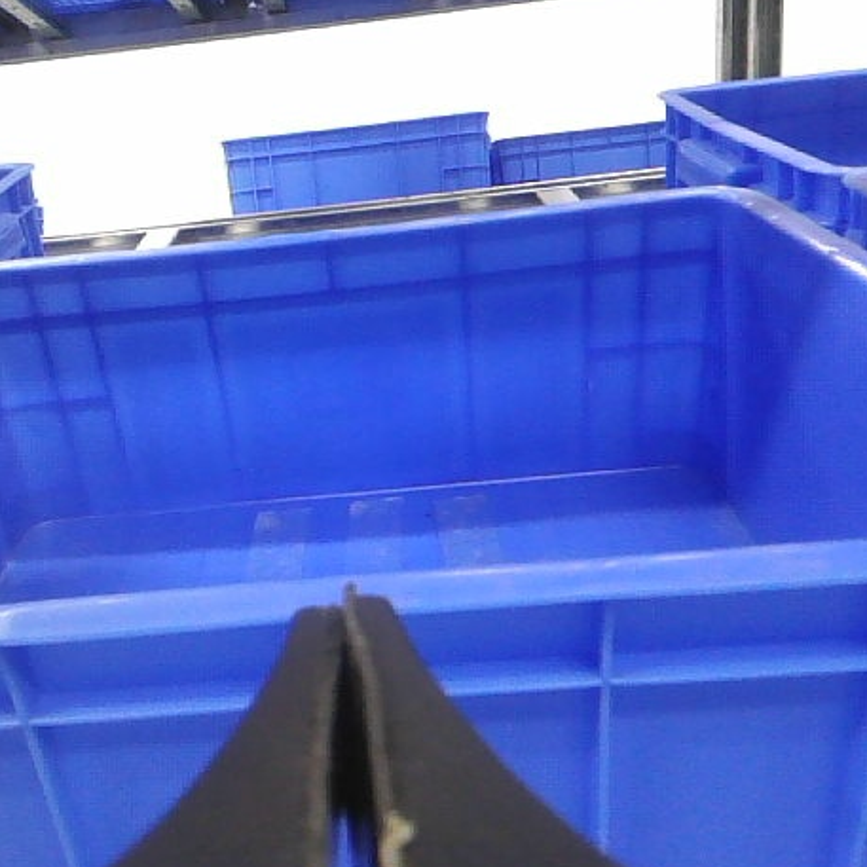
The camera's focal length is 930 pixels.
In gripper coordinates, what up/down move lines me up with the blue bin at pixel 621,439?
4.9 inches down

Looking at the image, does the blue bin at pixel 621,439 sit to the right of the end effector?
yes

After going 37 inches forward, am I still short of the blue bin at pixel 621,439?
no

